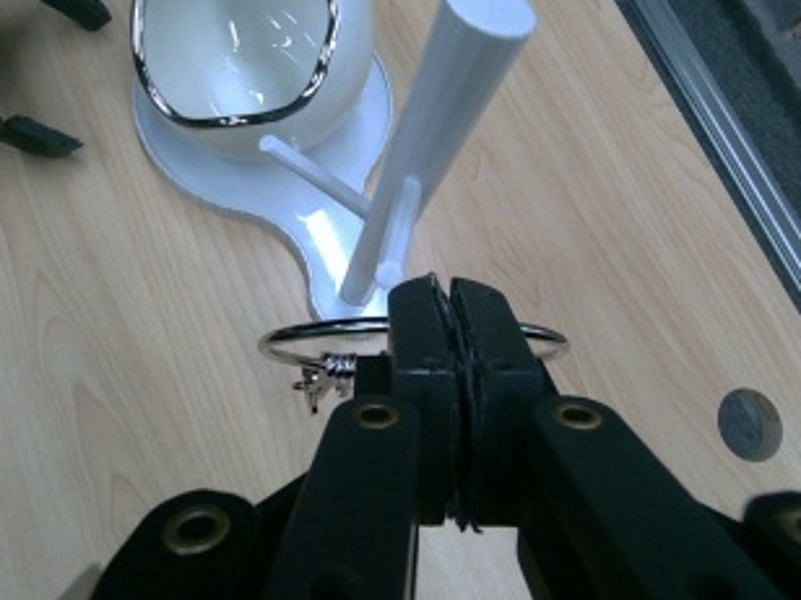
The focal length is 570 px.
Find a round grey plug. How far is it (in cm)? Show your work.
Position in the image: (750, 422)
Edges: (750, 388), (750, 461)
Apparent size = 461 - 388 = 73 px
Actual size ≈ 5.0 cm
Distance from the camera = focal length * actual size / apparent size = 570 * 5.0 / 73 = 39.0 cm
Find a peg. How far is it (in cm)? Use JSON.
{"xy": [399, 229], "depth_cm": 16.2}
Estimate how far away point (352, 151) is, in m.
0.377
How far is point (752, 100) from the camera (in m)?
1.230
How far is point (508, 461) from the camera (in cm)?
8.2
